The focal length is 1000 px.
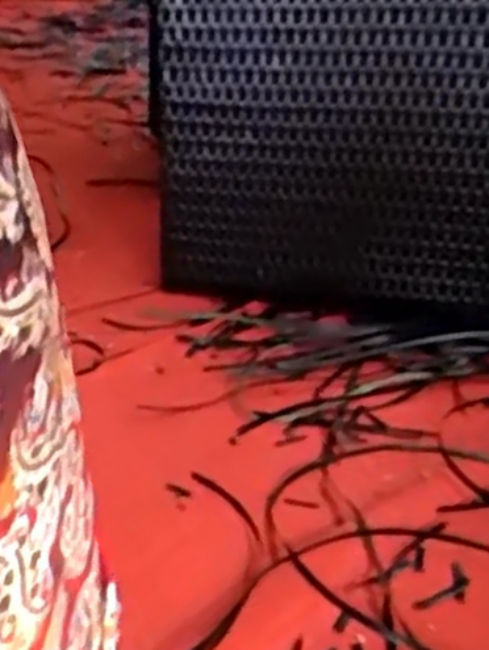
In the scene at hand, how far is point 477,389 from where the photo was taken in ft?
4.124

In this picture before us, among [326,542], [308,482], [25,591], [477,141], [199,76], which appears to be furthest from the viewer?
[199,76]

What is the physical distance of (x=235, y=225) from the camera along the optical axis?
149.7 centimetres

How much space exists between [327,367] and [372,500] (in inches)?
12.26

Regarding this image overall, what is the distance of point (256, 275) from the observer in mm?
1480

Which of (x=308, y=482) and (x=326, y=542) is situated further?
(x=308, y=482)

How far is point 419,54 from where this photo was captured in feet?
4.294

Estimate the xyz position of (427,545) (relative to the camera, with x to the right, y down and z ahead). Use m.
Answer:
(0.176, 0.214, 0.980)

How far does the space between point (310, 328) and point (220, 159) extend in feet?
0.908

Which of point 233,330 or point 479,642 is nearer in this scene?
point 479,642

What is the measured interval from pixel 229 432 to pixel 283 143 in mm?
420

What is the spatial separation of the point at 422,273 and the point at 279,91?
313 millimetres

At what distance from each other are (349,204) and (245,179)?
152mm

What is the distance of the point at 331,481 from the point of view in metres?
1.084

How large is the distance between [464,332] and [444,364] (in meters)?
0.062

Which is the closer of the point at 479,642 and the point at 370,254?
the point at 479,642

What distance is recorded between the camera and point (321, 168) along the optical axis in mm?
1364

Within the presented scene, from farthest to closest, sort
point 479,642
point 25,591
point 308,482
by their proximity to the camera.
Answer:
point 308,482
point 479,642
point 25,591

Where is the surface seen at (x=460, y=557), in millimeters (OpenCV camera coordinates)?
(206, 222, 971)

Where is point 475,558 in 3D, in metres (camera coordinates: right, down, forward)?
(0.220, 0.224, 0.973)

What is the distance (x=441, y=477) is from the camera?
3.537ft

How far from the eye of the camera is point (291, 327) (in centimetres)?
140.4

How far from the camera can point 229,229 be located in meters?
1.507
